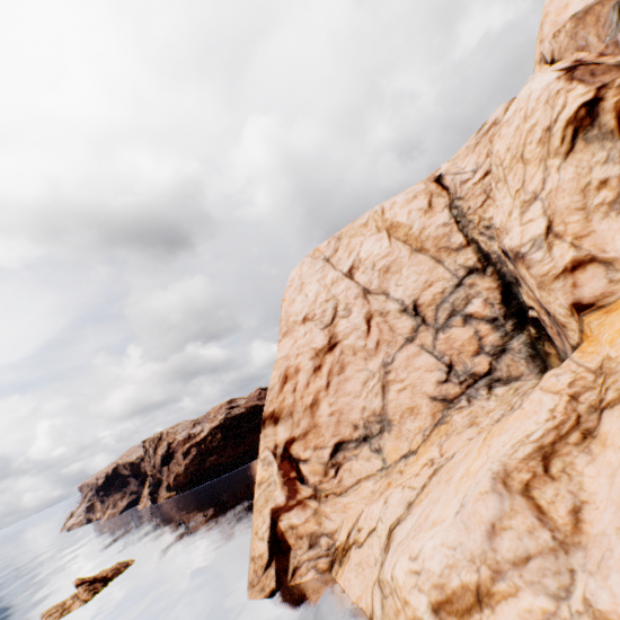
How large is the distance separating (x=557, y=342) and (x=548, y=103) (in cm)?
1367

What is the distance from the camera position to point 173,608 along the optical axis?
94.3 feet

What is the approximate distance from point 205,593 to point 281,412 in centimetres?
1646

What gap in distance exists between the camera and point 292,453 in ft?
115

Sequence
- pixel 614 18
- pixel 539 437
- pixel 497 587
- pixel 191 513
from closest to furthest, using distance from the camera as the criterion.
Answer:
pixel 497 587, pixel 539 437, pixel 614 18, pixel 191 513

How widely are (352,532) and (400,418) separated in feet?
33.7

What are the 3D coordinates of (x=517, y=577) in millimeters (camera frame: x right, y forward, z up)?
(6128, 10088, -7886)

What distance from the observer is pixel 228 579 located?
29414mm

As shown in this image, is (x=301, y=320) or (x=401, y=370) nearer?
(x=401, y=370)

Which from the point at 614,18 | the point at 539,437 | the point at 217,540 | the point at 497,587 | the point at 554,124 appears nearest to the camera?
the point at 497,587

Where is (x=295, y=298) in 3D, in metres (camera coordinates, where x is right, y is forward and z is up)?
(-1.64, 44.08, 1.33)

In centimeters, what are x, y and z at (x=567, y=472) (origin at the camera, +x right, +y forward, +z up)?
(868, 1170, -550)

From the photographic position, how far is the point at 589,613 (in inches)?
324

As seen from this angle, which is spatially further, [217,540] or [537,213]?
[217,540]

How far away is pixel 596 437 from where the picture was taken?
39.7ft

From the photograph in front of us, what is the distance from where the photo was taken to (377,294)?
123 feet

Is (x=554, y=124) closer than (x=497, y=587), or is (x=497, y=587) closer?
(x=497, y=587)

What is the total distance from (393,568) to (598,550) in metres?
8.10

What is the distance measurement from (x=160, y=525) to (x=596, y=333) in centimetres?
6863

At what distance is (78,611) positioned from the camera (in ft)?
122

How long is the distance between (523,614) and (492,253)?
25.0 m

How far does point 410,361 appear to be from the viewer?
32.2 meters

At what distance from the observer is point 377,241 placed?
3951cm
